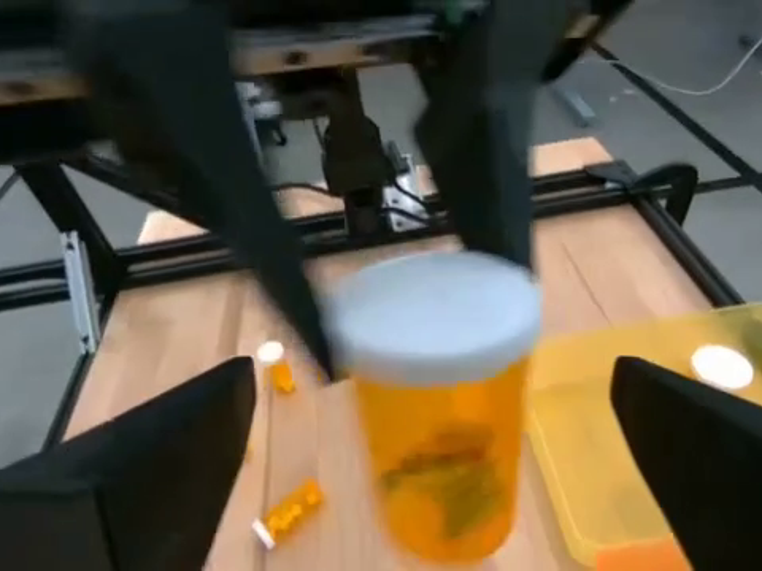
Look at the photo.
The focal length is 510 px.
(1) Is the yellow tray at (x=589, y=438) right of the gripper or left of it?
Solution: right
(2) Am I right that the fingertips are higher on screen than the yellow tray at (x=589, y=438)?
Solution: yes
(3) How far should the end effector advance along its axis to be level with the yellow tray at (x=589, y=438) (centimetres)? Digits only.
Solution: 29.5
